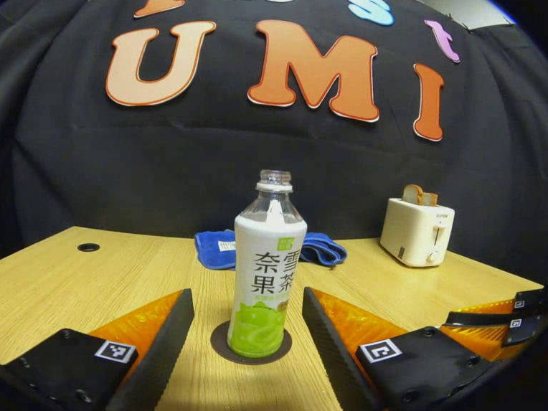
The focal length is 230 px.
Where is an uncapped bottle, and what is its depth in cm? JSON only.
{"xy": [266, 270], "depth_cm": 17.4}
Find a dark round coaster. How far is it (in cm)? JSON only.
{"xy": [226, 352], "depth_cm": 20.4}
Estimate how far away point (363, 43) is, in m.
0.488
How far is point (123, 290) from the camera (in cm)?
30.6
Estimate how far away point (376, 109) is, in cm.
54.1
